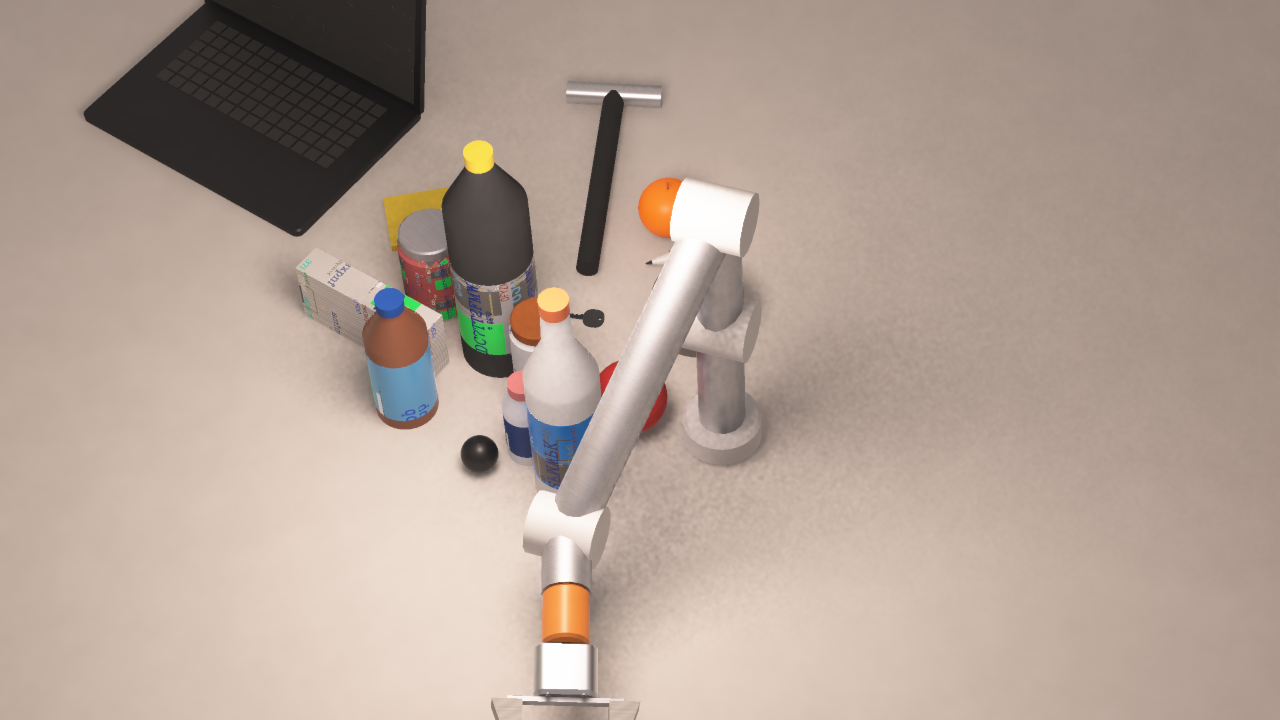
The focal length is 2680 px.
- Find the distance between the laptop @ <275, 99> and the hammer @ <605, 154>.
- As the crow flies, the laptop @ <275, 99> to the hammer @ <605, 154> is 1.3 ft.
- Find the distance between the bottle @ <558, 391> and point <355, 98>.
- As the crow flies, the bottle @ <558, 391> to point <355, 98> is 2.2 ft.
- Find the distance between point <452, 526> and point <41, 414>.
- As the crow flies, point <452, 526> to point <41, 414> is 1.6 ft.
